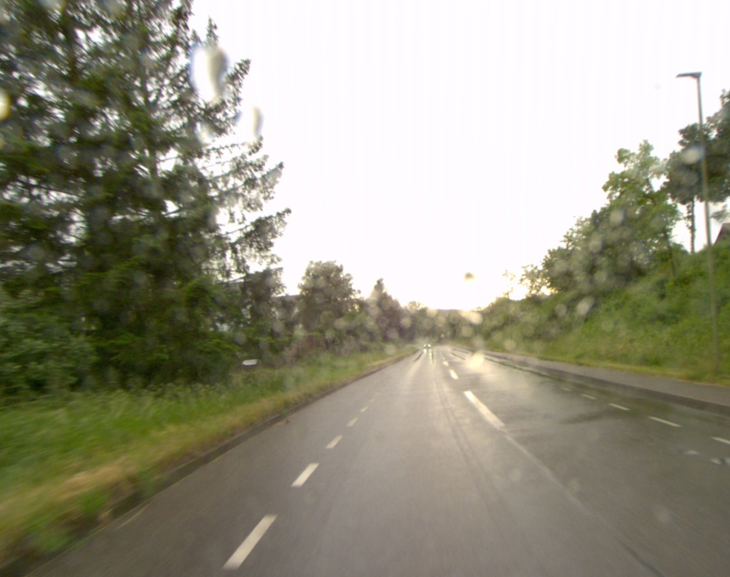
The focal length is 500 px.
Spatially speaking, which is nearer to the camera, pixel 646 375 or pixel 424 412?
pixel 424 412

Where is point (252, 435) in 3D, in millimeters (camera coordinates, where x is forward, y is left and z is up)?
(8606, 1939, -2585)

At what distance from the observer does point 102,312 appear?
537 inches

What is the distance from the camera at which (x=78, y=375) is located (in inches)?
411

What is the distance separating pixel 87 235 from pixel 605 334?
947 inches

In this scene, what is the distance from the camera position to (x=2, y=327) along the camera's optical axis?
9366 mm

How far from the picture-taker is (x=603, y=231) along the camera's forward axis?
4418 centimetres

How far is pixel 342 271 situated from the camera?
220 ft

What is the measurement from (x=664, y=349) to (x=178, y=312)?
52.5ft

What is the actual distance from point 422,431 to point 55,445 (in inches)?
217

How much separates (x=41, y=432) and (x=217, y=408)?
12.0 feet

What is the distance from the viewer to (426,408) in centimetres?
1179

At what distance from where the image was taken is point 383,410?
11.9 meters

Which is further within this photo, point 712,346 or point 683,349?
point 683,349

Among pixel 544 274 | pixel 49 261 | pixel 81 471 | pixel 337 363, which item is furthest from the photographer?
pixel 544 274

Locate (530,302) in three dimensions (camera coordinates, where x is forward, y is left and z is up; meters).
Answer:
(77.71, -26.65, -2.38)

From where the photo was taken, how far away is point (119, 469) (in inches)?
235

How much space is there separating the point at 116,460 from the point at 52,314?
6245mm

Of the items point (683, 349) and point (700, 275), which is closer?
point (683, 349)

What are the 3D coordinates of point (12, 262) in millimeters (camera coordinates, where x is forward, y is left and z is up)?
(11014, 7273, 474)

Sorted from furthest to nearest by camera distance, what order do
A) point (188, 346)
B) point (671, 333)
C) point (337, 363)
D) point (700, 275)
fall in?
point (337, 363)
point (700, 275)
point (671, 333)
point (188, 346)

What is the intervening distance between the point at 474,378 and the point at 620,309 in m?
16.8

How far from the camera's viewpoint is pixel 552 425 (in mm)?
8733
